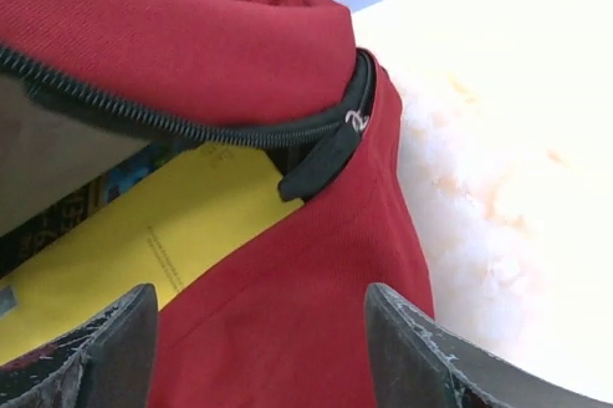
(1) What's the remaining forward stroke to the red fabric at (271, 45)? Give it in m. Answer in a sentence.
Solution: Along where the gripper points, the separation between its tips and the red fabric at (271, 45) is 0.079 metres.
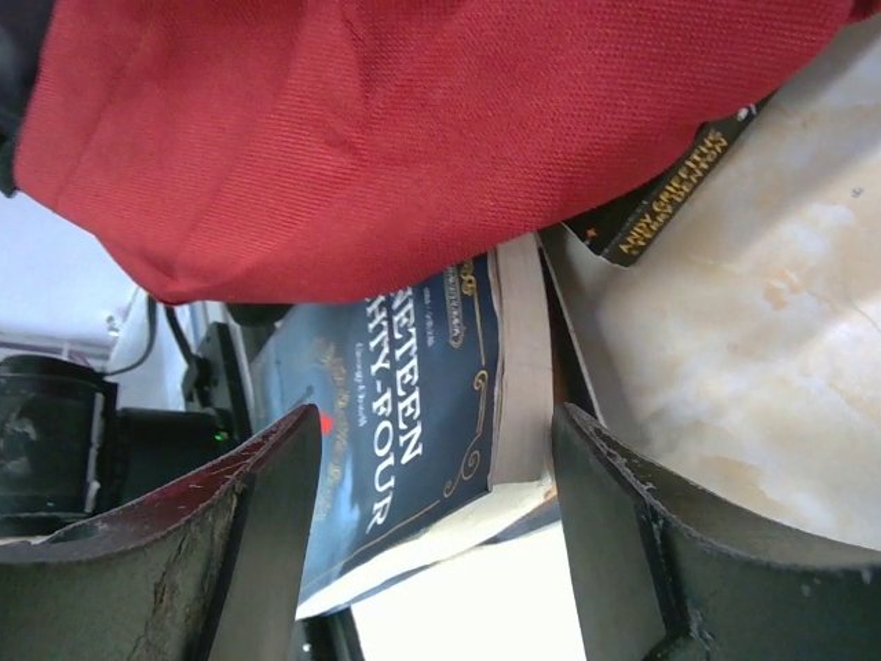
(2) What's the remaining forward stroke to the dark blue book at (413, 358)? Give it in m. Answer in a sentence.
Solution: Along where the gripper points, the separation between its tips and the dark blue book at (413, 358) is 0.039 metres.
